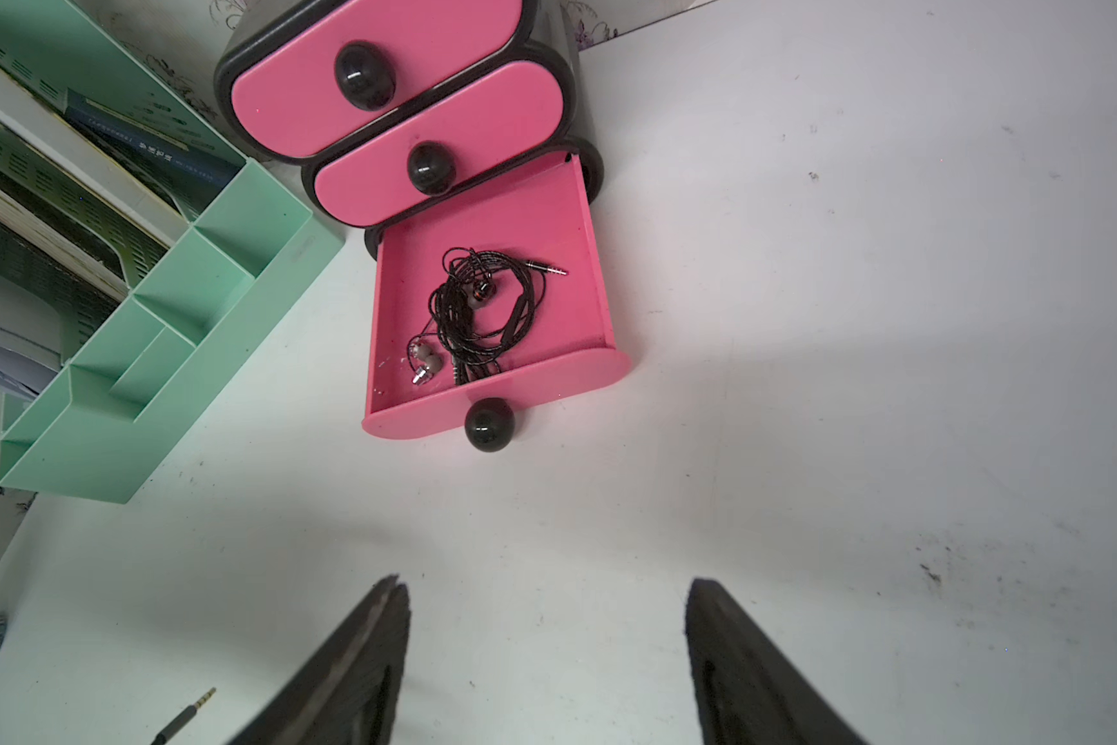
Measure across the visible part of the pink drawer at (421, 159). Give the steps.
True size ≈ 18.0 cm
Edges: (327, 212), (559, 84)
Size in pixels = √((559 - 327)² + (212 - 84)²) = 265 px
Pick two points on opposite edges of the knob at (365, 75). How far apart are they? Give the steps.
True size ≈ 2.8 cm
Edges: (343, 93), (386, 59)
Size in pixels = √((386 - 343)² + (93 - 59)²) = 55 px
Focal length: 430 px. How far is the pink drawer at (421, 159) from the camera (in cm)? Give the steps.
Depth = focal length · true size / size in pixels = 430 · 18.0 / 265 = 29.2 cm
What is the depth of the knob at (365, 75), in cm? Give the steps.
Depth = focal length · true size / size in pixels = 430 · 2.8 / 55 = 21.9 cm
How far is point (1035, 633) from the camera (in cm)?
15.9
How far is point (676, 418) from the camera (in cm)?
24.4
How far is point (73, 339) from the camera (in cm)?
44.3
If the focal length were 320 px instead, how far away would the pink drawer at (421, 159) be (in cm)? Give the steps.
Depth = focal length · true size / size in pixels = 320 · 18.0 / 265 = 21.7 cm
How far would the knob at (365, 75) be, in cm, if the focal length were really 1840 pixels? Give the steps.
Depth = focal length · true size / size in pixels = 1840 · 2.8 / 55 = 93.7 cm
